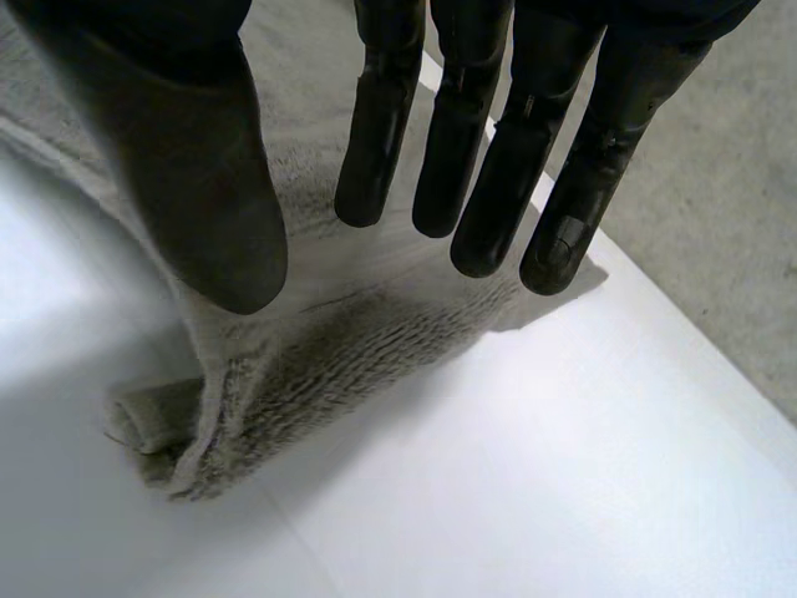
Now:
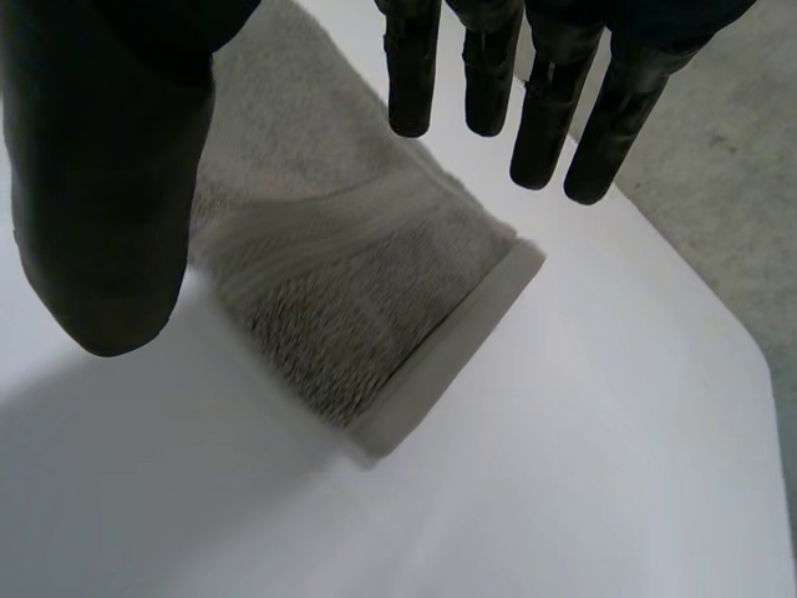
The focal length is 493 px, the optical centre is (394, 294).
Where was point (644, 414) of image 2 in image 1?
out of view
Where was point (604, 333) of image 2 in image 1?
[727, 505]
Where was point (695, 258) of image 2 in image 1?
[773, 391]
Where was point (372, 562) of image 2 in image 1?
out of view
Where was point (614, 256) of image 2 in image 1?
[705, 398]
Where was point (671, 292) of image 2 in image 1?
[764, 436]
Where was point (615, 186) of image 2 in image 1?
[680, 311]
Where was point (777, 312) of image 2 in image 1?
out of view
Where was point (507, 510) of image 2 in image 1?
out of view
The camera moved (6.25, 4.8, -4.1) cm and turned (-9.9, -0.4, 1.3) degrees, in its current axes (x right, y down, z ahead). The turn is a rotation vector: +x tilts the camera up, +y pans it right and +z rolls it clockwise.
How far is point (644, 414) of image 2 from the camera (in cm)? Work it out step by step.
Match in image 1: out of view, so can't triangulate
Depth ≈ 35.3 cm
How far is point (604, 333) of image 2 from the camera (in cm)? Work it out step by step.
Match in image 1: (727, 505)
Lens distortion: small
With the camera's turn undone = (727, 505) rotated by (9.9, 0.4, -1.3) degrees = (717, 404)
Disparity in x = 717 − 604 = 113 px
Pixels from centre = 717 − 394 = 323 px
Depth = (focal length × move right − pixels from centre × move ahead) / disparity = (493 × 6.25 − 323 × (-4.1)) / 113 = (3081.25 − (-1324.3)) / 113 = 4405.55 / 113 = 39.0 cm
